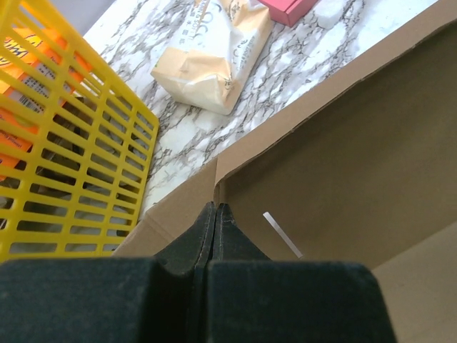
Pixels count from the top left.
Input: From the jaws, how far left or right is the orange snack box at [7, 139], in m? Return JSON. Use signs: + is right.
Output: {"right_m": -0.157}
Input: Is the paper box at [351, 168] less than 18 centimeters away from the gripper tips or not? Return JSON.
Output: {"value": true}
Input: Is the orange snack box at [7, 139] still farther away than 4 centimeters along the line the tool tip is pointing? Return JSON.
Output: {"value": true}
